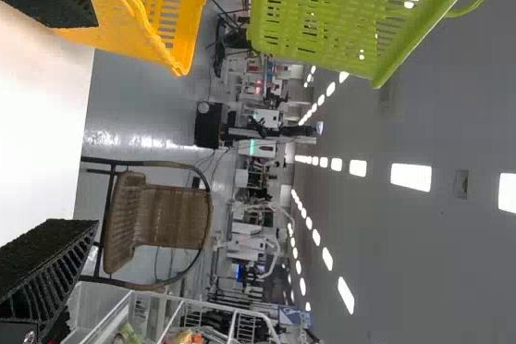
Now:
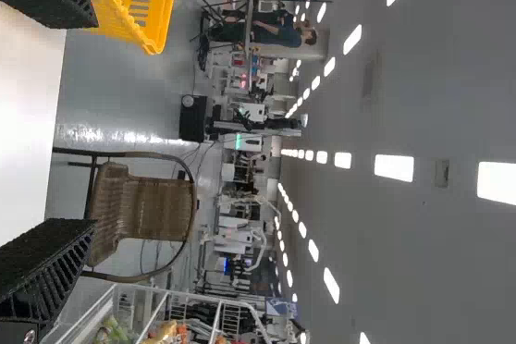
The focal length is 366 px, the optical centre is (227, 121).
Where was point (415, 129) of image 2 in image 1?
[433, 137]
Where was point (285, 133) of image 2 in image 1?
[300, 140]
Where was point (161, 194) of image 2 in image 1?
[177, 202]
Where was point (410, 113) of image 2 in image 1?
[427, 121]
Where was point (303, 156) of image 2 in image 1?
[318, 163]
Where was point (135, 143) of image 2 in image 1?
[151, 149]
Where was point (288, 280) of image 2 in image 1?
[302, 288]
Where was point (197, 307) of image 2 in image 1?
[210, 314]
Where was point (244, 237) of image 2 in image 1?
[257, 244]
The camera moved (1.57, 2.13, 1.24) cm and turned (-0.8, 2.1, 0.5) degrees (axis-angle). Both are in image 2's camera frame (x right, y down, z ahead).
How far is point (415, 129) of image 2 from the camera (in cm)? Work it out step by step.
Match in image 1: (433, 137)
Lens distortion: small
Corrected for the turn = (433, 137) rotated by (0.8, -2.1, -0.5) degrees = (416, 130)
Shift in x = 416 - 415 = 1 px, too small to triangulate
Depth: about 394.2 cm
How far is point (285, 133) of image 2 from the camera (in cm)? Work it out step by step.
Match in image 1: (300, 140)
Lens distortion: small
Corrected for the turn = (300, 140) rotated by (0.8, -2.1, -0.5) degrees = (286, 134)
Shift in x = 286 - 285 = 1 px, too small to triangulate
Depth: about 465.5 cm
